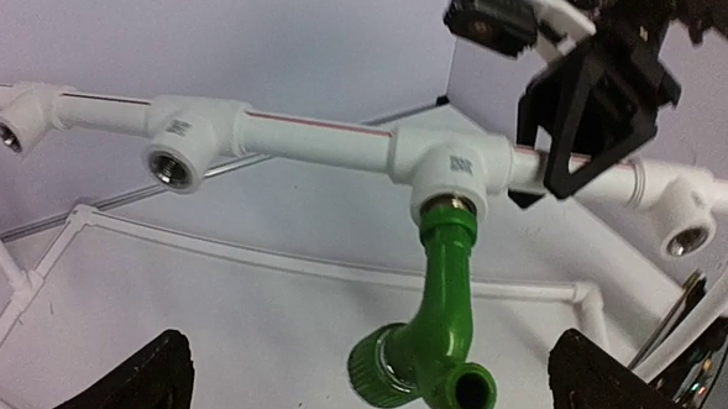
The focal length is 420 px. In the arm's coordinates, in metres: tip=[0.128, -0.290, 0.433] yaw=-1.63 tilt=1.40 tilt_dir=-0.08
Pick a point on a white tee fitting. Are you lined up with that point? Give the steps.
White tee fitting: at (192, 131)
Spot straight below the gripper: below the picture
Gap right in the picture ~ -0.097 m
Gap up in the picture ~ 0.132 m
Picture right, in the arm's axes = (cos(yaw), sin(yaw)) = (cos(-1.63), sin(-1.63)) = (-0.059, -0.998)
Picture up, in the arm's axes = (-sin(yaw), cos(yaw)) = (0.998, -0.059)
Move = gap right * picture right + gap up * picture up = -0.097 * (-0.059, -0.998) + 0.132 * (0.998, -0.059) = (0.137, 0.089) m
Goal = tip + move = (0.128, -0.290) + (0.137, 0.089) = (0.265, -0.201) m
Distance to move = sqrt(0.137**2 + 0.089**2) = 0.163 m
Lined up (within 0.02 m)? 0.163 >= 0.02, so no
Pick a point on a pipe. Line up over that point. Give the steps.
Pipe: at (403, 363)
Spot straight below the gripper: below the picture
Gap right in the picture ~ 0.020 m
Gap up in the picture ~ 0.028 m
Picture right, in the arm's axes = (cos(yaw), sin(yaw)) = (cos(-1.63), sin(-1.63)) = (-0.059, -0.998)
Picture up, in the arm's axes = (-sin(yaw), cos(yaw)) = (0.998, -0.059)
Move = gap right * picture right + gap up * picture up = 0.020 * (-0.059, -0.998) + 0.028 * (0.998, -0.059) = (0.027, -0.022) m
Goal = tip + move = (0.128, -0.290) + (0.027, -0.022) = (0.155, -0.312) m
Distance to move = sqrt(0.027**2 + (-0.022)**2) = 0.035 m
Lined up before moving (within 0.02 m)? 0.035 >= 0.02, so no
